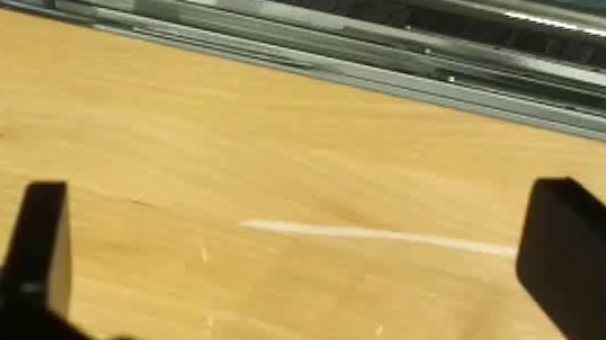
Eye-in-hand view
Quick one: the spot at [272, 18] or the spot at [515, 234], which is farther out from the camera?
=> The spot at [272, 18].
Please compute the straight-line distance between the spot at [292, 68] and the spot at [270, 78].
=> Around 13 mm, point to point.
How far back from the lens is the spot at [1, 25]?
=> Roughly 365 mm.
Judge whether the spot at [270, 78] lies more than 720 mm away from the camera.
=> no
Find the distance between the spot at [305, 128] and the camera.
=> Roughly 382 mm from the viewpoint.
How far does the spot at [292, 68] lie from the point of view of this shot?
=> 384 mm or so.
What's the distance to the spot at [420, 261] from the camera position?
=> 396 mm from the camera.
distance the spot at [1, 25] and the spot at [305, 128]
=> 148 mm
